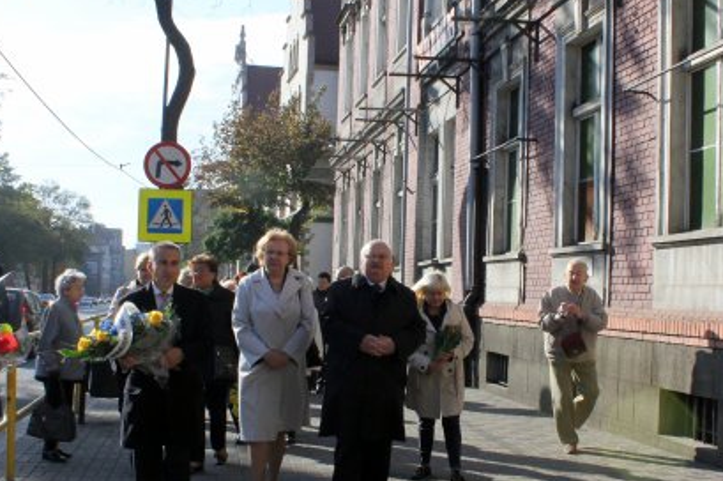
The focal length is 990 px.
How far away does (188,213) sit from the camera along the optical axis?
1255 centimetres

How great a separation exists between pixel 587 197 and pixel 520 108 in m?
2.58

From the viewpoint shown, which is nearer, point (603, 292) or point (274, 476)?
point (274, 476)

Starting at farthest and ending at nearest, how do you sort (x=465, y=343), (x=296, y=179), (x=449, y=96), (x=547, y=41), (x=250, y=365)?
(x=296, y=179) → (x=449, y=96) → (x=547, y=41) → (x=465, y=343) → (x=250, y=365)

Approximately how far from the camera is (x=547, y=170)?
13.1 meters

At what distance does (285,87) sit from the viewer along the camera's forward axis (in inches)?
1989

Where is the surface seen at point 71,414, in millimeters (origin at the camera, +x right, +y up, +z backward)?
(-2618, -1574, -8952)

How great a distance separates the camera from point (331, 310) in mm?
6777

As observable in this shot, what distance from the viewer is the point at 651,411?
9581 millimetres

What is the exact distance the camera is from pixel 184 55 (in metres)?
17.9

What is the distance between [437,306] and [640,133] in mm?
3469

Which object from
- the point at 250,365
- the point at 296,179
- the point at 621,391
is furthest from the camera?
the point at 296,179

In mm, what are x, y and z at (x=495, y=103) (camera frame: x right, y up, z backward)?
(2106, 2142, -15568)

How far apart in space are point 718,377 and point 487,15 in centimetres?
777

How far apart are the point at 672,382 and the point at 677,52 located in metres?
3.23

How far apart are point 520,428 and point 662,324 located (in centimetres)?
236

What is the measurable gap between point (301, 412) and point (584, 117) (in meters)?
6.75

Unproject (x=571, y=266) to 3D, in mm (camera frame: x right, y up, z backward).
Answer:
(1964, -240, -9212)

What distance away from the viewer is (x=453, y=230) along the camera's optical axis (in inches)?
682

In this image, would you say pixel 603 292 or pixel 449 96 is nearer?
pixel 603 292

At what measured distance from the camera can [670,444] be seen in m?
9.16

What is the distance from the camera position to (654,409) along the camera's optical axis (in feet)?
31.2

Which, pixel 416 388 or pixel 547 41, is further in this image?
pixel 547 41
